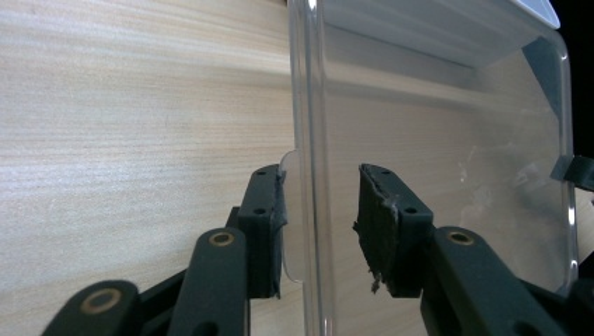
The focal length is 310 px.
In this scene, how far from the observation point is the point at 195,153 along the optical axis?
5.32 inches

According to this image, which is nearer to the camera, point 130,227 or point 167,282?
point 167,282

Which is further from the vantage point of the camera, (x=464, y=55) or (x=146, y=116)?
(x=464, y=55)

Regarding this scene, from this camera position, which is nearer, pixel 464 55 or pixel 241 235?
pixel 241 235

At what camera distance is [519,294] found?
54mm

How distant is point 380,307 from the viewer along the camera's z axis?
0.530 feet

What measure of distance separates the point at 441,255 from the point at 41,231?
0.386ft

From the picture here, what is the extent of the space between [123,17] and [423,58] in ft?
0.75

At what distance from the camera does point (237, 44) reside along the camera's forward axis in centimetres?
17.1

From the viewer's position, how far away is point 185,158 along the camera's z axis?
132 mm

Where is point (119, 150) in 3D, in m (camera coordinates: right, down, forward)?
(-0.069, -0.007, 0.118)

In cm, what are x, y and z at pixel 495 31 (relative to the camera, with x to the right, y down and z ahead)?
(17.8, -12.3, 27.1)

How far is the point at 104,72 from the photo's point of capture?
125mm

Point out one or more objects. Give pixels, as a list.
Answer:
- clear lid [449, 140]

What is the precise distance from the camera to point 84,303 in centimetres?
5.3

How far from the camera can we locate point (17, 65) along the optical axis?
0.11m

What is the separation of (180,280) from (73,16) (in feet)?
0.41

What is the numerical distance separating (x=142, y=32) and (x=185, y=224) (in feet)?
0.30
